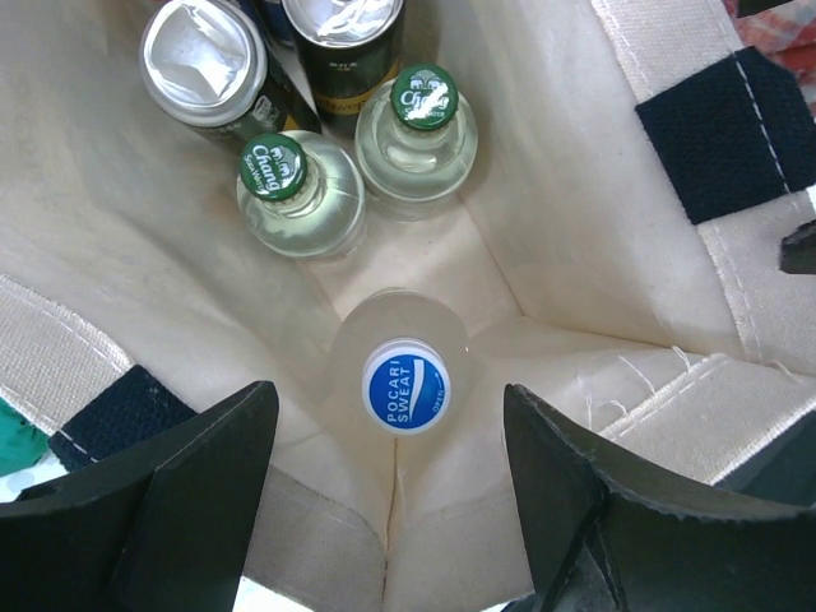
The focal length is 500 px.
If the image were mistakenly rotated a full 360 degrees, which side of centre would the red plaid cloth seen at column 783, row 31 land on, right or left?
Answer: right
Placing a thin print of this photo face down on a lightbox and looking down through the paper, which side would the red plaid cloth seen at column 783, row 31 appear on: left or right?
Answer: left
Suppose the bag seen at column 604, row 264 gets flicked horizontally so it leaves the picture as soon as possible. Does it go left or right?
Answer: right
